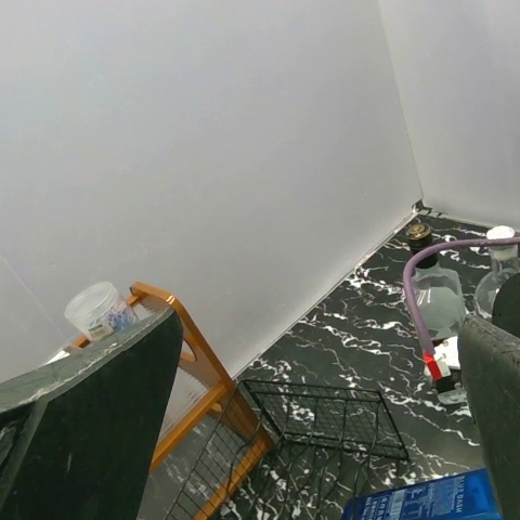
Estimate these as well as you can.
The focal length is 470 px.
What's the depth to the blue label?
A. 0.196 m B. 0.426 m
B.
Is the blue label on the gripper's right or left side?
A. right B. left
A.
